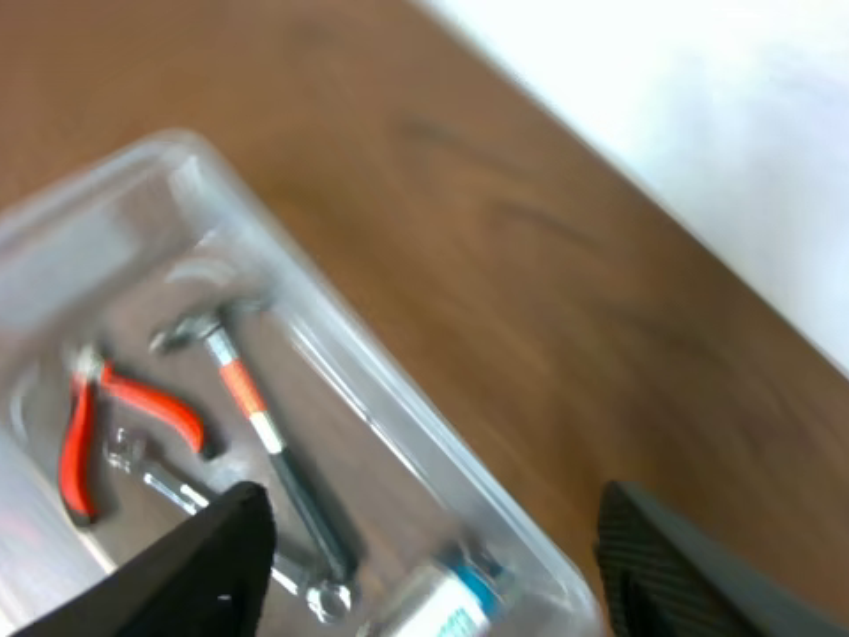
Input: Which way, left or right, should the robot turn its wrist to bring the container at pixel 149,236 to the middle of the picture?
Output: left
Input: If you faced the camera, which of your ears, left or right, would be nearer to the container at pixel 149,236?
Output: right
